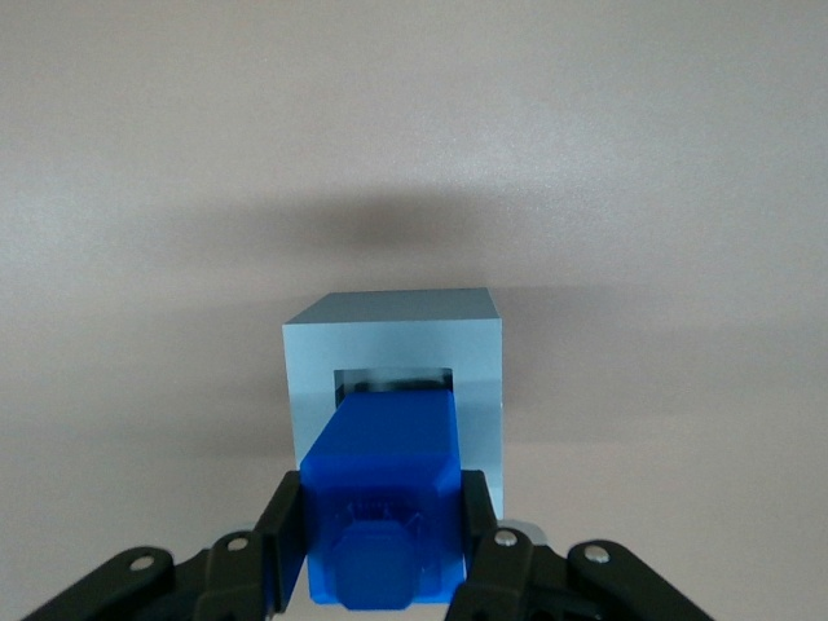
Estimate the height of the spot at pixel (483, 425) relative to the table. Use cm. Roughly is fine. ~8 cm
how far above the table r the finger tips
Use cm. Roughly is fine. ~13 cm
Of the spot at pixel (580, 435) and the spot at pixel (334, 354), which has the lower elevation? the spot at pixel (580, 435)
